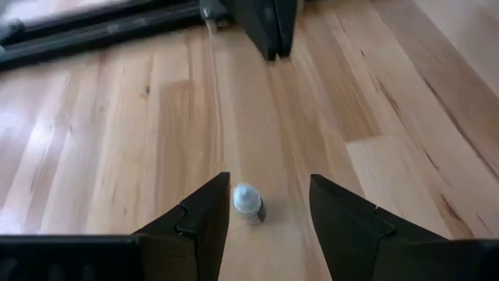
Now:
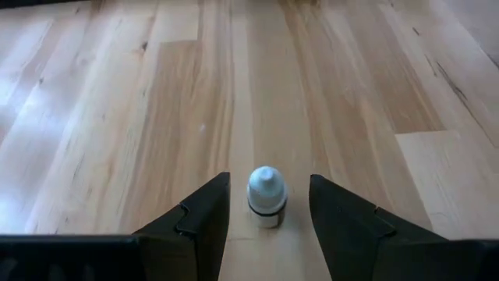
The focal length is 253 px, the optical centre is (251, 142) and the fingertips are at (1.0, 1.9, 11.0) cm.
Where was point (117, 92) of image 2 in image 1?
[132, 133]
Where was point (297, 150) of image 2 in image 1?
[273, 162]
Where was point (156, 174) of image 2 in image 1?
[171, 195]
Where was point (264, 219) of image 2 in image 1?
[249, 219]
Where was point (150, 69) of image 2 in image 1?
[155, 110]
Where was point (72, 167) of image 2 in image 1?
[109, 194]
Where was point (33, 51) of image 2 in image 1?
[59, 103]
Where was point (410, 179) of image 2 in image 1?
[356, 177]
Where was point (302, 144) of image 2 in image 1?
[276, 157]
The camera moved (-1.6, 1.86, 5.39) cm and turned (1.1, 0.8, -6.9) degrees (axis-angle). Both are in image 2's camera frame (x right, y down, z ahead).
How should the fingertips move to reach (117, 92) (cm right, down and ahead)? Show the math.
In image 1: (132, 133)
Lens distortion: small
Corrected for the turn = (132, 133) rotated by (-1.1, -0.8, 6.9) degrees = (129, 123)
Shift in y = 123 − 92 = 31 px
Pixels from centre = 123 − 142 = -19 px
Depth = (focal length × move down − pixels from centre × move ahead) / shift = (253 × 1.86 − (-19) × 5.39) / 31 = (470.58 − (-102.41)) / 31 = 572.99 / 31 = 18.5 cm
Right of the camera = (x − centre x) × depth / focal length = (117 − 251) × 18.5 / 253 = -9.8 cm
Down from the camera = (y − centre y) × depth / focal length = (92 − 142) × 18.5 / 253 = -3.7 cm
Offset = (right, down, depth) − fingertips = (-9.8, -3.7, 18.5) − (1.0, 1.9, 11.0) = (-10.8, -5.6, 7.5) cm
Is that point where the fingertips would close? no
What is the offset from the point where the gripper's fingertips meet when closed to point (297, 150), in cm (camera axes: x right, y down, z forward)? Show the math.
In image 1: (273, 162)
Lens distortion: small
Corrected for the turn = (273, 162) rotated by (-1.1, -0.8, 6.9) degrees = (267, 169)
Shift in x = 267 − 297 = -30 px
Pixels from centre = 267 − 251 = 16 px
Depth = (focal length × move right − pixels from centre × move ahead) / shift = (253 × (-1.6) − 16 × 5.39) / (-30) = (-404.8 − 86.24) / (-30) = -491.04 / (-30) = 16.4 cm
Right of the camera = (x − centre x) × depth / focal length = (297 − 251) × 16.4 / 253 = 3.0 cm
Down from the camera = (y − centre y) × depth / focal length = (150 − 142) × 16.4 / 253 = 0.5 cm
Offset = (right, down, depth) − fingertips = (3.0, 0.5, 16.4) − (1.0, 1.9, 11.0) = (2.0, -1.4, 5.4) cm
Is that point where the fingertips would close? no
